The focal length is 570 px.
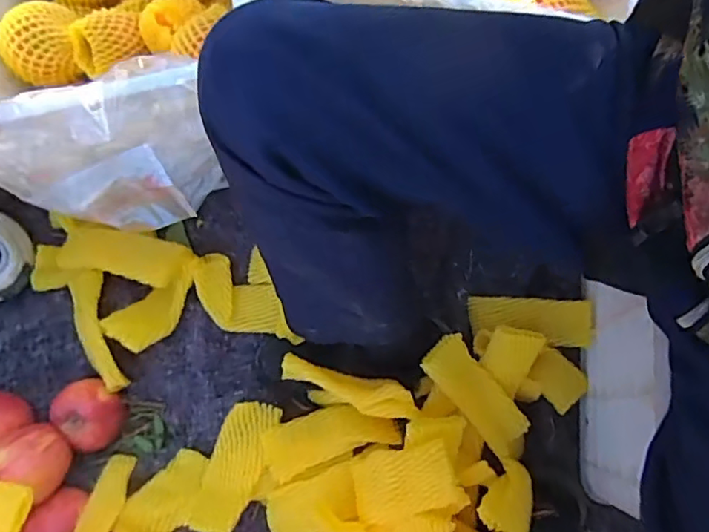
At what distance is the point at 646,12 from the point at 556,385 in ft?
1.595

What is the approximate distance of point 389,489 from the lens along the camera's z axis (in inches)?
24.93

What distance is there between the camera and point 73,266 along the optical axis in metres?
0.793

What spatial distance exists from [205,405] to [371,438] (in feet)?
0.713

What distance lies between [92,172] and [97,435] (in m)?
0.337

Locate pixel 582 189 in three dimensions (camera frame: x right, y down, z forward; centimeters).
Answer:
(16.0, -5.3, 39.0)

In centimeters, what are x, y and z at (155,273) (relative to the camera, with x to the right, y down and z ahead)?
(-25.5, 0.8, 76.6)

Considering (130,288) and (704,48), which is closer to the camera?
(704,48)

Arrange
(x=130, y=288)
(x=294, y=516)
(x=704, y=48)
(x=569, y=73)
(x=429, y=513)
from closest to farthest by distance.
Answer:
(x=704, y=48) < (x=569, y=73) < (x=429, y=513) < (x=294, y=516) < (x=130, y=288)

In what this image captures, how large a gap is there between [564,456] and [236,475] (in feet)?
1.398

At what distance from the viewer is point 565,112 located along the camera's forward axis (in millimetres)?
392

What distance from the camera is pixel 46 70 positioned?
74.0 centimetres

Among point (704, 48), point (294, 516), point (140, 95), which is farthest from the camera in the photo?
point (294, 516)

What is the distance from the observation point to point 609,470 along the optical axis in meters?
0.636

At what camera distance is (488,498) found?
0.669 metres

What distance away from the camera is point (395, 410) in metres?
0.681

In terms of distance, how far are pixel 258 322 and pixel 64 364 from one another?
277 mm

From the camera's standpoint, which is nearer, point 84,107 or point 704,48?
point 704,48

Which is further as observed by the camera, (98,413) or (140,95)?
(98,413)

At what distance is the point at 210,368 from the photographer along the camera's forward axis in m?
0.781

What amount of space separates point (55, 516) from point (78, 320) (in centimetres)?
23.3

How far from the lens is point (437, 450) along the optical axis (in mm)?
627

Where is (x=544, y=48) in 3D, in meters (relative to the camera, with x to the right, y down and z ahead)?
(0.142, -0.161, 0.409)
